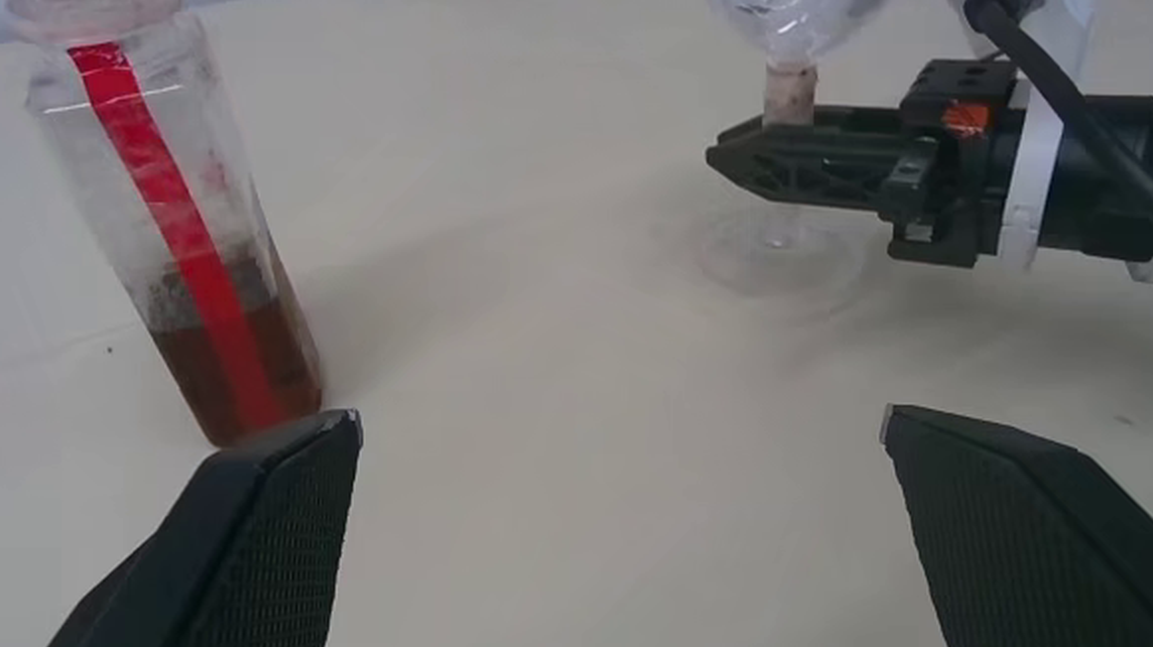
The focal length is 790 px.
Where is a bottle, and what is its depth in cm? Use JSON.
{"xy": [126, 98], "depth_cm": 19.2}
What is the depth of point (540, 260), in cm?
35.2
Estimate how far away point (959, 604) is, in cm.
8.5
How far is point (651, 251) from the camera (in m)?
0.35
